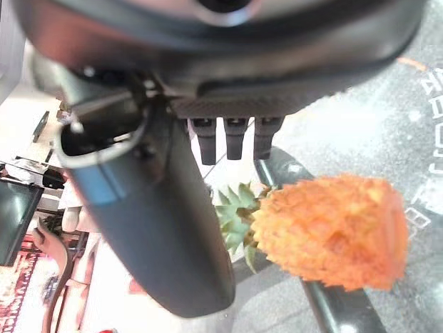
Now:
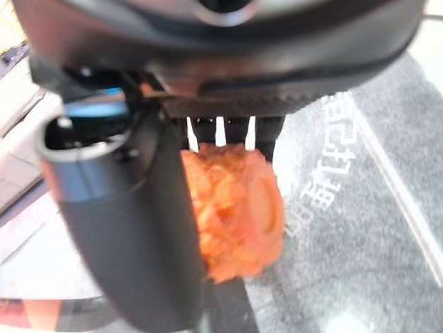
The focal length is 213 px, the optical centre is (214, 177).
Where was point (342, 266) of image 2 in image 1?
out of view
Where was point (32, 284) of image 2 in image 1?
hidden
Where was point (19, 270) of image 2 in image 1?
hidden
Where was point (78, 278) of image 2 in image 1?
hidden
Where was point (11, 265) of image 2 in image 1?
hidden
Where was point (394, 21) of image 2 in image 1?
on the gripper
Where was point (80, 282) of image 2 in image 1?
hidden
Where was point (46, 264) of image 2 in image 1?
hidden
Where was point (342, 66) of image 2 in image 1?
on the gripper
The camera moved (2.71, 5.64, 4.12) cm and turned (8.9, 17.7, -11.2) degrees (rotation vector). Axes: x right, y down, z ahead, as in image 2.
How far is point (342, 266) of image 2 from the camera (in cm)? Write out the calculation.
In image 1: out of view, so can't triangulate
Depth by eye ≈ 11.9 cm
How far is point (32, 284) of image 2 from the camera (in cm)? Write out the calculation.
In image 1: hidden, so can't triangulate
Depth by eye ≈ 31.4 cm
